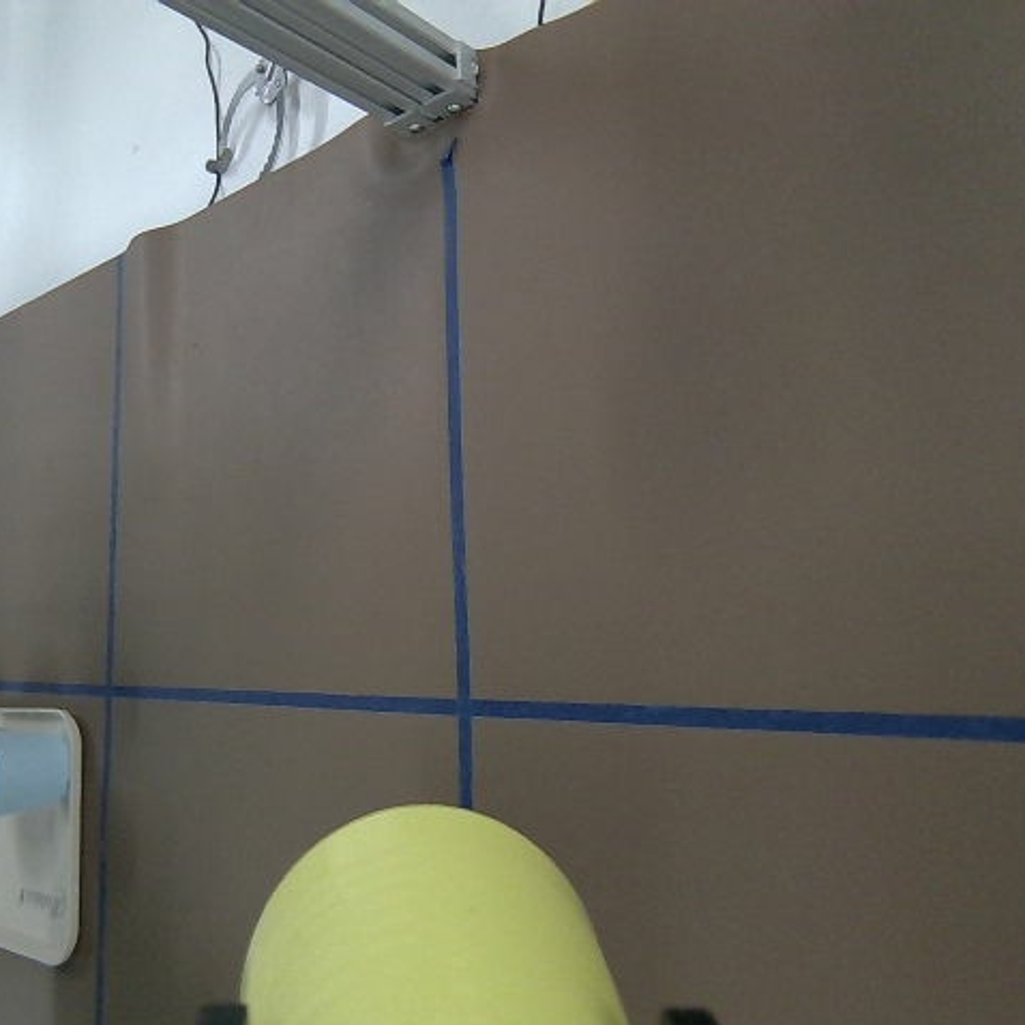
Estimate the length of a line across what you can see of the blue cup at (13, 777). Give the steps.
Actual size ≈ 6.6 cm
Opposite edges: (13, 732), (13, 811)
Size in the image = 811 − 732 = 79 px
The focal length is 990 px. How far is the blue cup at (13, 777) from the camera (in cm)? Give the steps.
Depth = focal length × actual size ÷ size in the image = 990 × 6.6 ÷ 79 = 82.7 cm
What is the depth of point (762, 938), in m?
0.453
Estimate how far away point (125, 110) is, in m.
1.150
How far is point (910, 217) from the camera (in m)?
0.436
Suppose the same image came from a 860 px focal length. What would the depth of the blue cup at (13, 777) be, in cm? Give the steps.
Depth = focal length × actual size ÷ size in the image = 860 × 6.6 ÷ 79 = 71.8 cm
